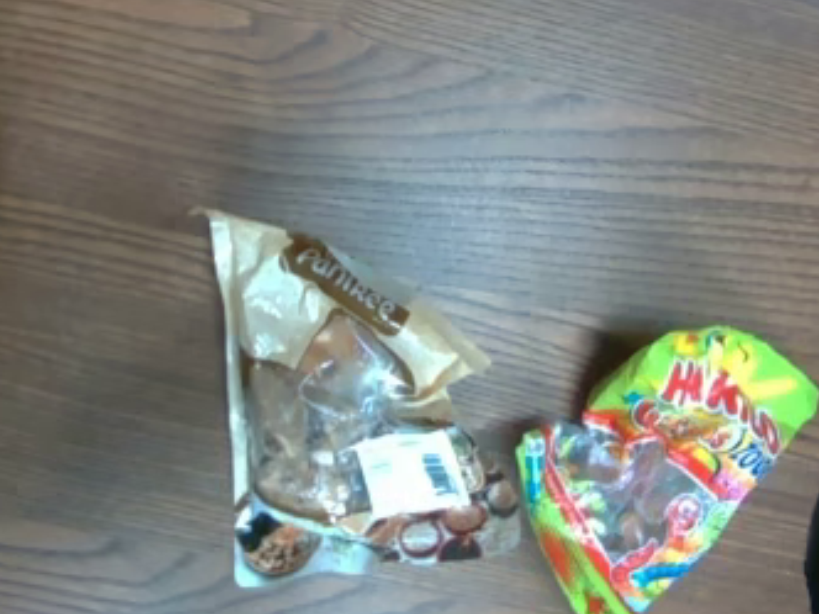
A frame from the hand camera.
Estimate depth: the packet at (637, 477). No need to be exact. 40 centimeters
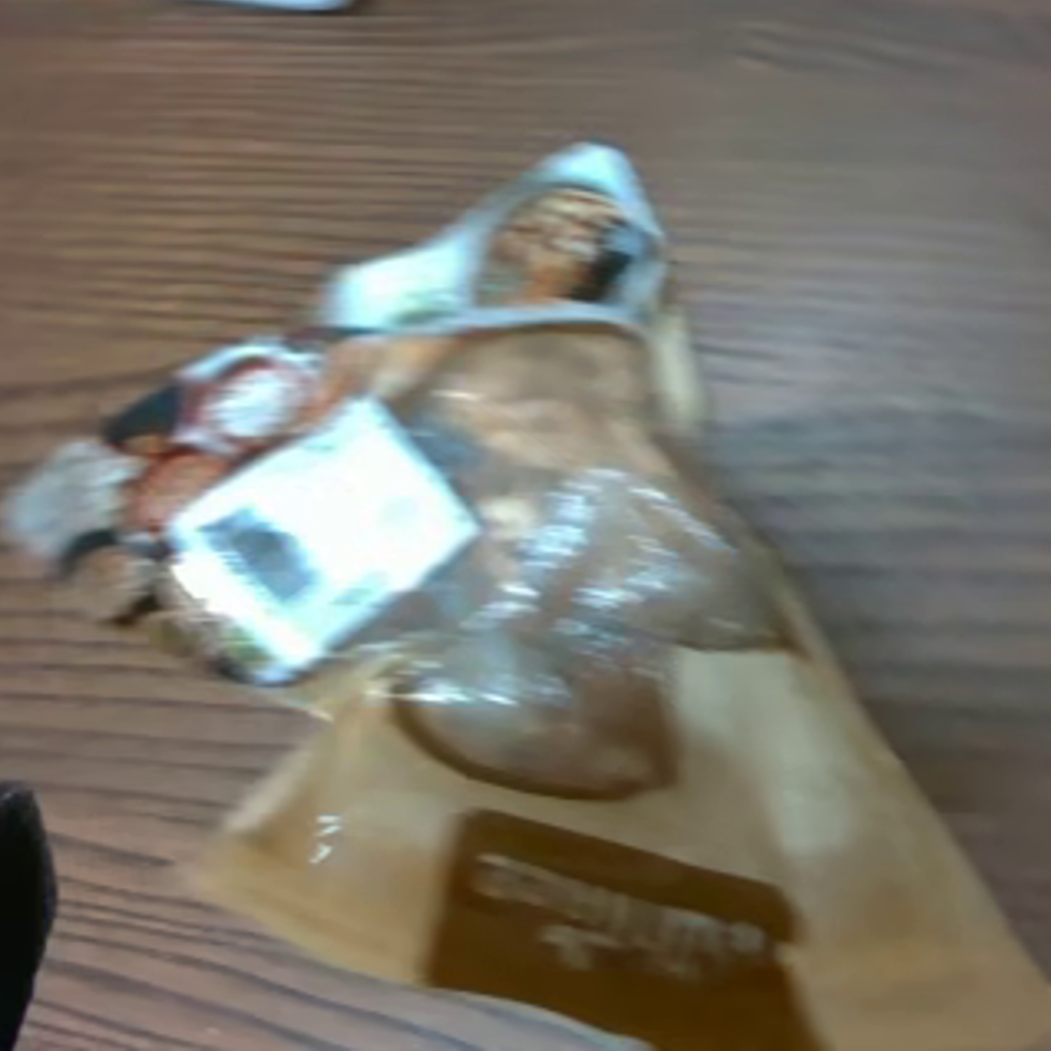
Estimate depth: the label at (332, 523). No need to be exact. 22 centimeters
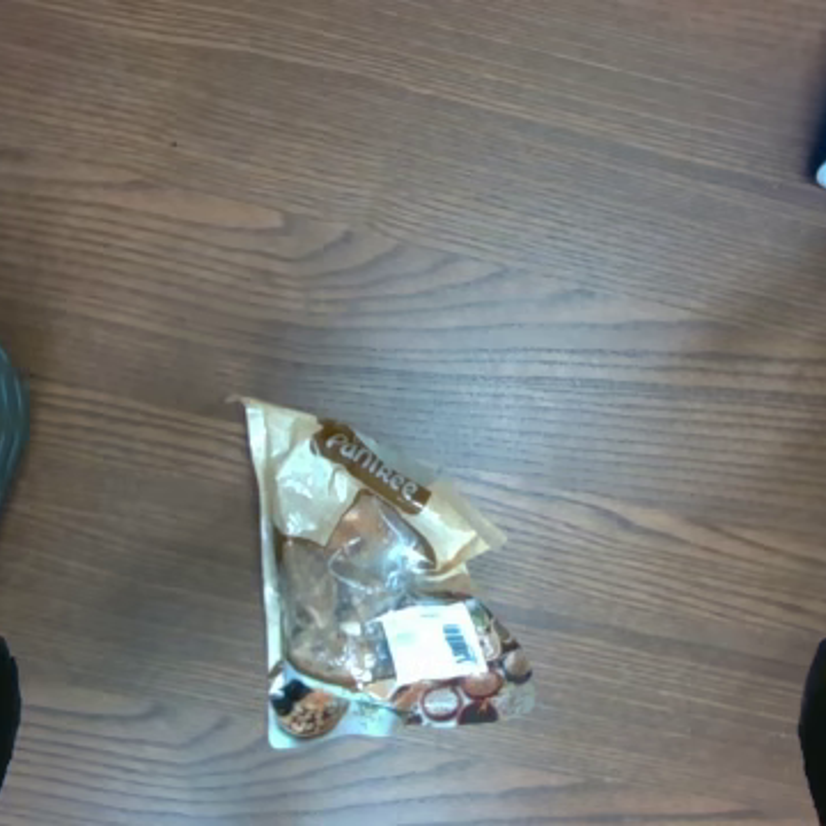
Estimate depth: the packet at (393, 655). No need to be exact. 42 centimeters
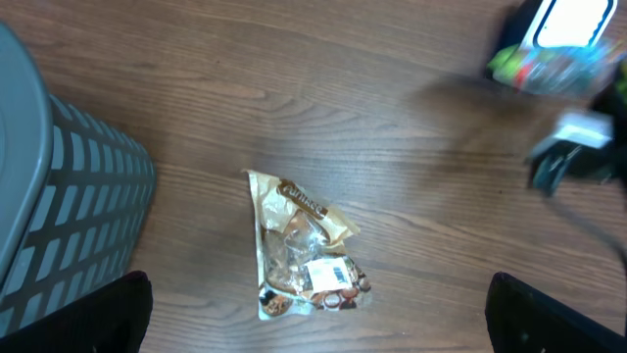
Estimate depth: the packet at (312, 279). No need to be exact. 42 centimeters
